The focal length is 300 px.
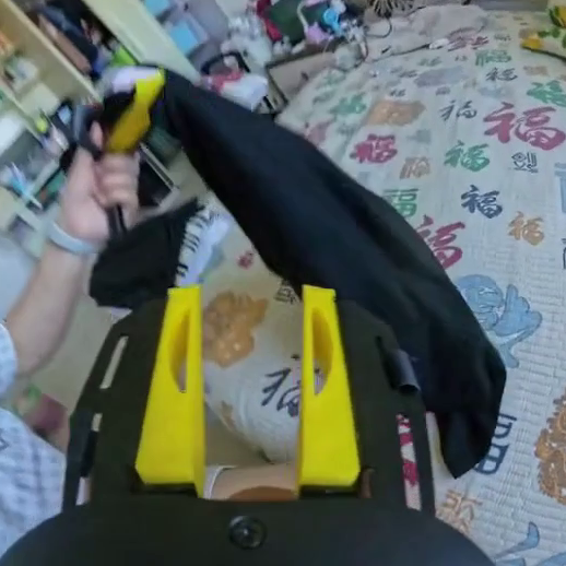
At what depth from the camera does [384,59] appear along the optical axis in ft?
3.68

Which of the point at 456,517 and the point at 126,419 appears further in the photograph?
the point at 456,517

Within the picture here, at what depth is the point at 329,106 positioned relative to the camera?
1040mm

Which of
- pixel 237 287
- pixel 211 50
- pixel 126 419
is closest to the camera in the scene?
pixel 126 419

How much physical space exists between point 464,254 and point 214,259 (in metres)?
0.58

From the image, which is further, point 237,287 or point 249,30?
point 249,30

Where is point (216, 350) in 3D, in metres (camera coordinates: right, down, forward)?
(-0.133, 0.135, 0.599)

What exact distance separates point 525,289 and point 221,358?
0.55 metres

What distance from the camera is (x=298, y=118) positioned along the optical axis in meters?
1.09

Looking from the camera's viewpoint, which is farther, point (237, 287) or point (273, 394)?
point (237, 287)

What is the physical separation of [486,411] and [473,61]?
1.15 metres

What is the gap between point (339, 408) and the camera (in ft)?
0.24

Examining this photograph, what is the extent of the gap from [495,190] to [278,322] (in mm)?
501

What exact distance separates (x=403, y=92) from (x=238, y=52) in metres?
1.17

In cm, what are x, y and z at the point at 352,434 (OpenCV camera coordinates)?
(1.7, 3.6, 6.7)

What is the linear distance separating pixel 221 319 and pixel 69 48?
2.45m

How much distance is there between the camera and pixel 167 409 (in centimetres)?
6.8

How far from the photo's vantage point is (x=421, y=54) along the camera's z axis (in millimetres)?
1017

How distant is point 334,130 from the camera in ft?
2.96

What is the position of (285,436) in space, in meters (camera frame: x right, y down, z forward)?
(0.008, 0.239, 0.443)

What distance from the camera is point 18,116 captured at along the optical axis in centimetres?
170.5

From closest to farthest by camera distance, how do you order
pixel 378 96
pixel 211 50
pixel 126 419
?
pixel 126 419, pixel 378 96, pixel 211 50

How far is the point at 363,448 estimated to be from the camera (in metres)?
0.06
